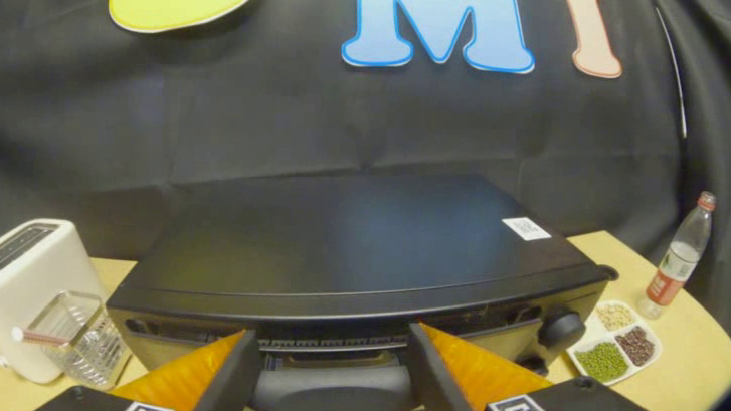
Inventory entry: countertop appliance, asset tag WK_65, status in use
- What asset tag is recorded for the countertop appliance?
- The recorded asset tag is WK_65.
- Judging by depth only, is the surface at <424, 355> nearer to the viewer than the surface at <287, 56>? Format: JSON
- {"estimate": true}
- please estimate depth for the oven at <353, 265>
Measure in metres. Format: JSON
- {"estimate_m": 0.201}
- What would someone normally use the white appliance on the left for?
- Toasting bread.
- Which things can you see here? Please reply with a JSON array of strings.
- ["black oven", "white toaster", "wire basket", "plastic bottle", "divided tray of beans and grains", "table", "dark cloth backdrop", "cut-out letters", "gripper"]
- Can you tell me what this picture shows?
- A robot gripper's view of a table holding a large black appliance and several smaller items, in front of a dark cloth backdrop with colourful cut-out letters.
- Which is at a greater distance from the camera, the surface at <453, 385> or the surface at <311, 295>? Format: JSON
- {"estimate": "surface at <311, 295>"}
